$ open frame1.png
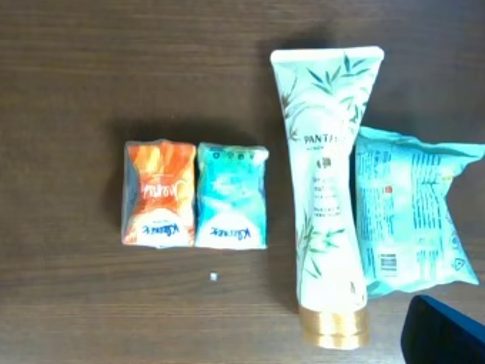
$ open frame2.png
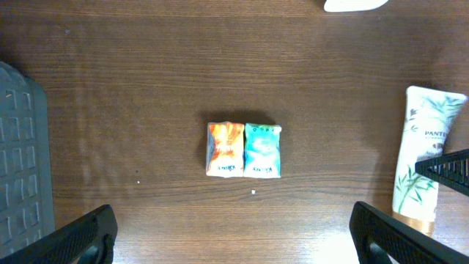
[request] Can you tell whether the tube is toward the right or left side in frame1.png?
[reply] Right.
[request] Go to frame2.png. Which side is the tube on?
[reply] Right.
